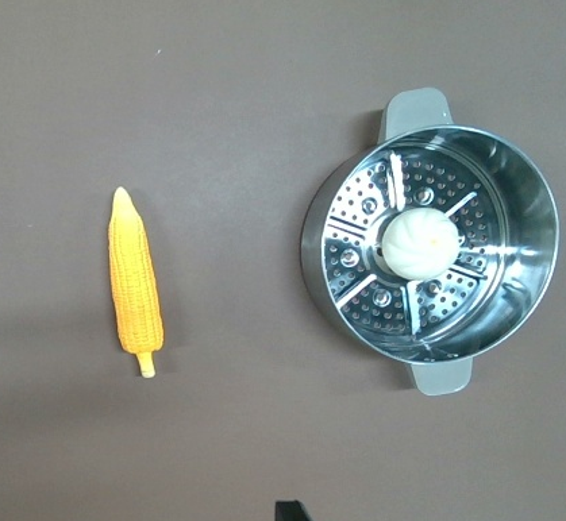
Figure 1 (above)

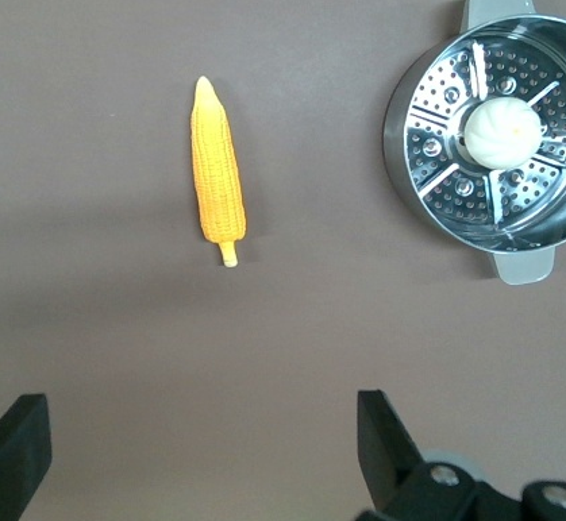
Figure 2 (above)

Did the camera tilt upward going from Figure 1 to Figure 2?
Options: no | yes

no

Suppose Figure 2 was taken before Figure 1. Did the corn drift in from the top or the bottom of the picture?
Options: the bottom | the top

the top

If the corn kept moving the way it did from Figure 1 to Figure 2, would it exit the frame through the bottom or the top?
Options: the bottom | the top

the top

